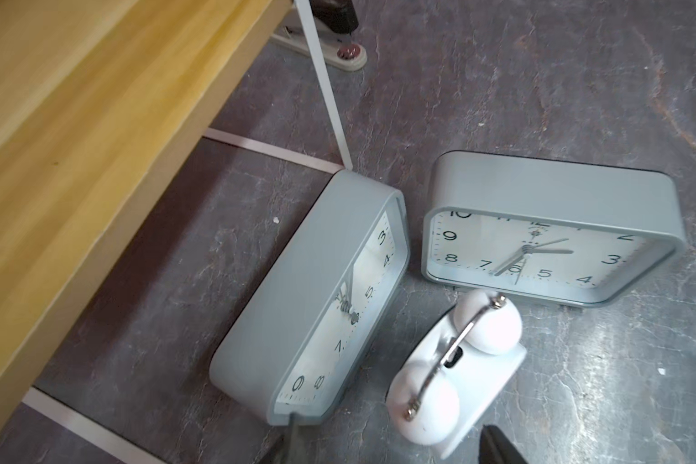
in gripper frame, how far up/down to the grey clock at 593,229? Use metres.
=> Up: 0.030 metres
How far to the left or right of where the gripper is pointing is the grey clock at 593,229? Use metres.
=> Right: 0.111 metres
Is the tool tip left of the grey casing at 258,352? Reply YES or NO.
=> NO
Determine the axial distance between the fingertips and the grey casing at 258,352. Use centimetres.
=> 6.0 centimetres
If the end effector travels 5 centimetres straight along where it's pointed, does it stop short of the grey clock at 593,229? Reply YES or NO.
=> YES
